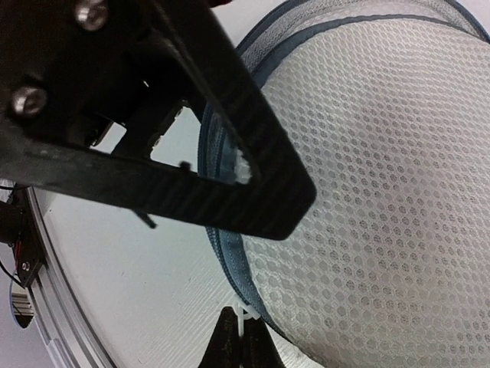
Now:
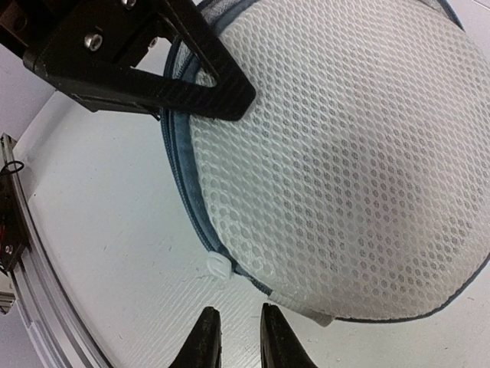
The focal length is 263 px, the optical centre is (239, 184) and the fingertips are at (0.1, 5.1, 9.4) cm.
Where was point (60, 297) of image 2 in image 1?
[77, 316]
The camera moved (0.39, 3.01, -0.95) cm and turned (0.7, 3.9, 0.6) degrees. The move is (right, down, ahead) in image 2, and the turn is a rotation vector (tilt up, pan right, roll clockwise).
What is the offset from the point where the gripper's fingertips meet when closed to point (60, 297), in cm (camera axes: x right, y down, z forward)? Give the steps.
In image 1: (77, 316)
Lens distortion: too large to triangulate
Estimated depth: about 23.2 cm
Right of the camera: about -20.4 cm
Down from the camera: about 12.7 cm
Offset = (right, down, depth) - fingertips = (-20.4, 12.7, 23.2) - (0.1, 5.1, 9.4) = (-20.5, 7.6, 13.8) cm
Between the fingers? no
